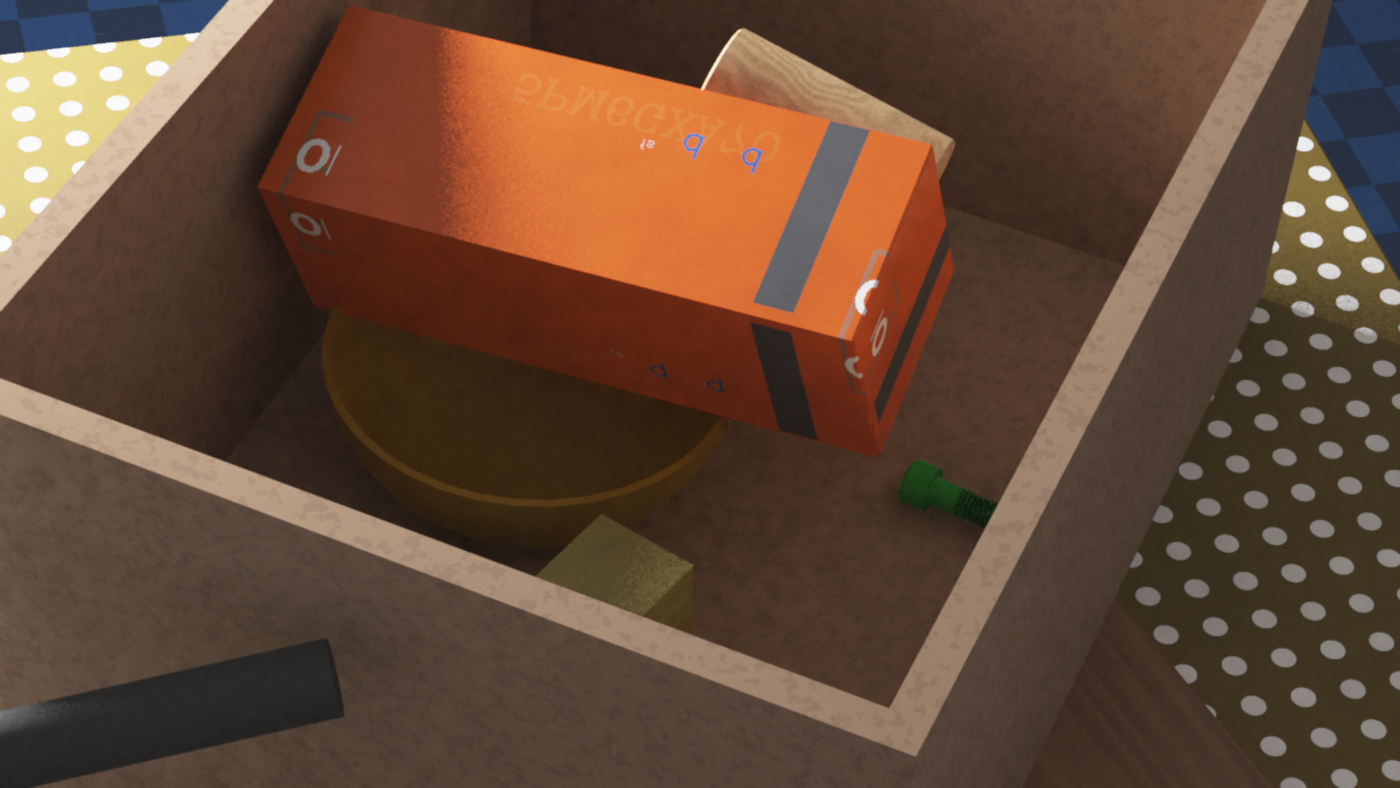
- the box at pixel (614, 227) / the bolt at pixel (943, 494) distance: 6.7 inches
- camera depth of the box at pixel (614, 227): 42.6 inches
- camera depth of the bolt at pixel (943, 494): 46.6 inches
